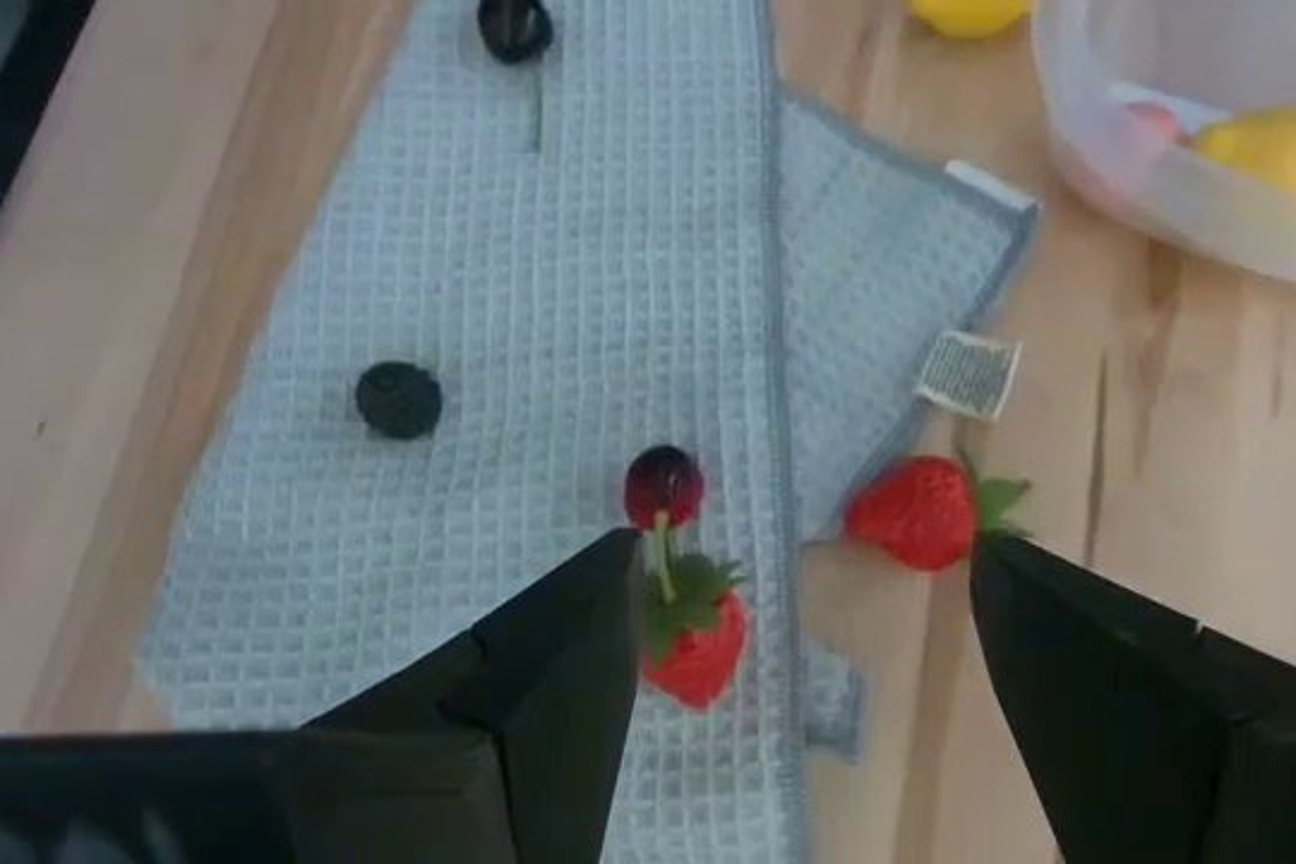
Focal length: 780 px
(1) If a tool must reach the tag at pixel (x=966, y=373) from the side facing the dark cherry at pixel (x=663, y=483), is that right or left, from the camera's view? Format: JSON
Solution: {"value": "left"}
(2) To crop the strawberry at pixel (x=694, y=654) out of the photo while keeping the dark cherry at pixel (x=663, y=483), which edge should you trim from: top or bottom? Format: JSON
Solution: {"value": "bottom"}
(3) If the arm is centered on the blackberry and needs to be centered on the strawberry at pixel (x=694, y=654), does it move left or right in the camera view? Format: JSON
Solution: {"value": "right"}
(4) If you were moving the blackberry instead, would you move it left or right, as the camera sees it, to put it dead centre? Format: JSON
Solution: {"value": "right"}
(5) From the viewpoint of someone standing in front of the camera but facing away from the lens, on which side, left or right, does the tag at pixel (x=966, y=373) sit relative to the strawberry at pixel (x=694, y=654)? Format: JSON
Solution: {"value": "right"}
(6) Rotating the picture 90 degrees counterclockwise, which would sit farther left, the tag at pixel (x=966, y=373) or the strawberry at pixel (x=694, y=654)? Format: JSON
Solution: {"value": "the tag"}
